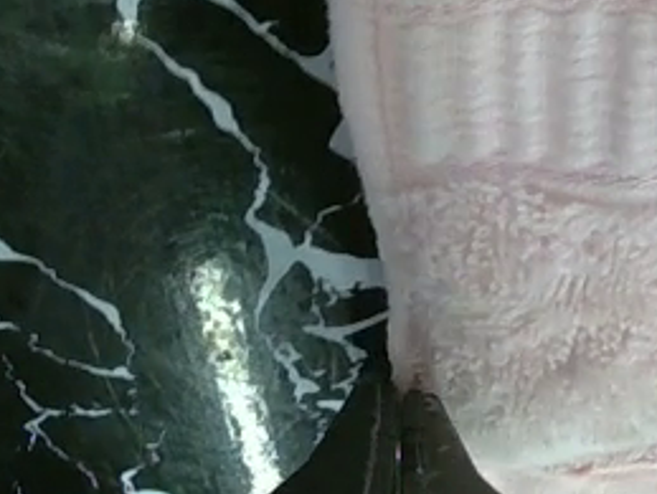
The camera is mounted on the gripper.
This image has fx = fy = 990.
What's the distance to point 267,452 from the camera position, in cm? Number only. 16.5
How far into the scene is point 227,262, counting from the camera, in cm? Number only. 13.7
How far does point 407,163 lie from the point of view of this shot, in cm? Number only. 12.6
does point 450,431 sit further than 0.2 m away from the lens no
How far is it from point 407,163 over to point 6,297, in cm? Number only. 5.9
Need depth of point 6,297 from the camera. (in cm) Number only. 14.0
